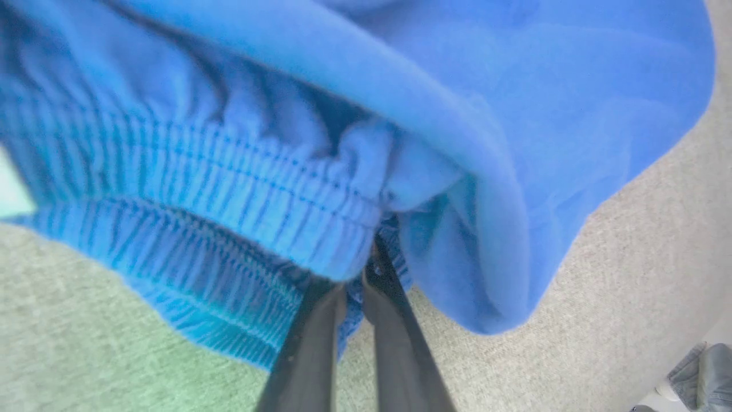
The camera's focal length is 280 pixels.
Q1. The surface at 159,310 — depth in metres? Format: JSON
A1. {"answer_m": 0.079}

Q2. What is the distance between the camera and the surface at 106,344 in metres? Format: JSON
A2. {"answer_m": 0.078}

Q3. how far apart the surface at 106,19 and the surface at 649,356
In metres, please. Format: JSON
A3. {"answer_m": 0.280}

